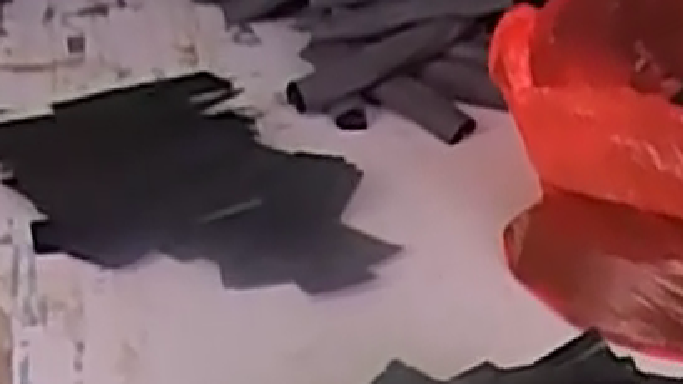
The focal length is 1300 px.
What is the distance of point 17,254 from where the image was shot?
865 mm

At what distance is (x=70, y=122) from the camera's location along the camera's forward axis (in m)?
1.09

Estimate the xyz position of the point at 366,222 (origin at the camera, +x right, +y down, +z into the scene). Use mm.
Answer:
(18, 21, 909)

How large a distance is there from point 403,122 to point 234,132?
14.8 cm

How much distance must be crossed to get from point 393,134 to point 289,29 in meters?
0.24

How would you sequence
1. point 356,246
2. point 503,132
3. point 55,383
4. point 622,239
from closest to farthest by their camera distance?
1. point 55,383
2. point 622,239
3. point 356,246
4. point 503,132

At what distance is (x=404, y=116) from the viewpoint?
1.10 meters

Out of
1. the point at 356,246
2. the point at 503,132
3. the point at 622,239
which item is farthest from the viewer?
the point at 503,132

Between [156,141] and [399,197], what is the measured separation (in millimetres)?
211

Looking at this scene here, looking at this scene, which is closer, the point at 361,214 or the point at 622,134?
the point at 622,134

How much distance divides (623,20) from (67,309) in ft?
1.67

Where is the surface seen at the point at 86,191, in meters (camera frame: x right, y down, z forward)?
(-0.183, -0.001, 0.953)

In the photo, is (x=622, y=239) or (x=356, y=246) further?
(x=356, y=246)

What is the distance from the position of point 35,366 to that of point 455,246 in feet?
0.94

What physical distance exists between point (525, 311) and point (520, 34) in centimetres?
18.1

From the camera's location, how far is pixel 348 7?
1.22 metres

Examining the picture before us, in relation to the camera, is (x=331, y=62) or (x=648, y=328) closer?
(x=648, y=328)

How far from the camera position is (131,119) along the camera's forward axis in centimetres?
107.8

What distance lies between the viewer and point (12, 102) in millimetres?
1084

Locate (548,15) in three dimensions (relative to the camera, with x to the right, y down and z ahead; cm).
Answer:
(16.1, -13.7, 100.2)

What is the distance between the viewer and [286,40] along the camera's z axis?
1272 mm

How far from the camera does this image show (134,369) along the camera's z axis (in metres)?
0.75

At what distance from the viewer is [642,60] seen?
3.538 ft
